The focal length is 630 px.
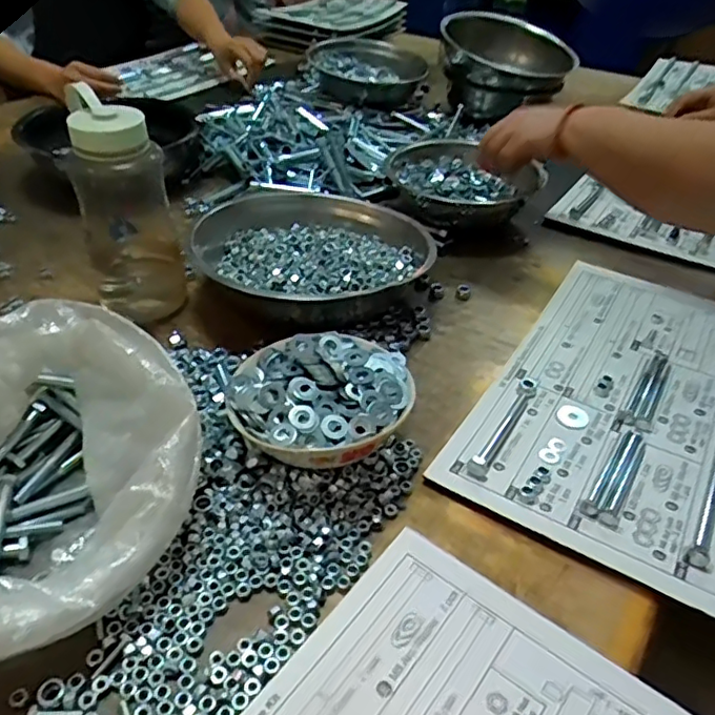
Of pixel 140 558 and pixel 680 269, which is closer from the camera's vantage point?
pixel 140 558

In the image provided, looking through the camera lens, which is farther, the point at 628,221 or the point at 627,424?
the point at 628,221

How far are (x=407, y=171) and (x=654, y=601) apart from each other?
24.66 inches

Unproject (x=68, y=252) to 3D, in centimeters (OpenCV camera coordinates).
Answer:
(-35.3, -12.8, 76.8)

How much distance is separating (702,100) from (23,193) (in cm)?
110.1

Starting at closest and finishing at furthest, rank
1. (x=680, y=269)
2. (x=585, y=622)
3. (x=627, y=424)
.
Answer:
(x=585, y=622), (x=627, y=424), (x=680, y=269)

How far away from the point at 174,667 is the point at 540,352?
1.412 ft

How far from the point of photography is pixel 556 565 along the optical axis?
450mm

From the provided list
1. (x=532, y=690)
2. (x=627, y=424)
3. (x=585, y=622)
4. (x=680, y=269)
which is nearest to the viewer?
(x=532, y=690)

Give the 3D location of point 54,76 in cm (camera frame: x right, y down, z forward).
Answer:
(-56.6, -52.5, 117.2)

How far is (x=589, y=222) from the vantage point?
870 mm

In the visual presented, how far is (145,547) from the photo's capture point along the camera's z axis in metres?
0.39

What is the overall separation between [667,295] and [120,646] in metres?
0.63

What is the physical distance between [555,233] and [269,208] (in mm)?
392

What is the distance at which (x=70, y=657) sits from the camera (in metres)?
0.38

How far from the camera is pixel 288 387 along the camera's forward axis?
0.47 meters

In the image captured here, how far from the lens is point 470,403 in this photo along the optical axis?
1.915 ft

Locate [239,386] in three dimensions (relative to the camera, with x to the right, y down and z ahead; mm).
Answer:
(-89, 22, 473)

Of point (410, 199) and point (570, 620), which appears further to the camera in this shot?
point (410, 199)

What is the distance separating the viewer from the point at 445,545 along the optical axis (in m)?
0.46

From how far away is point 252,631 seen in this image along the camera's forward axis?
1.308 ft

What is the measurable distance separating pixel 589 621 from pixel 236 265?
0.49m

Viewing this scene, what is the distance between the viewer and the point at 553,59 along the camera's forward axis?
110.5cm
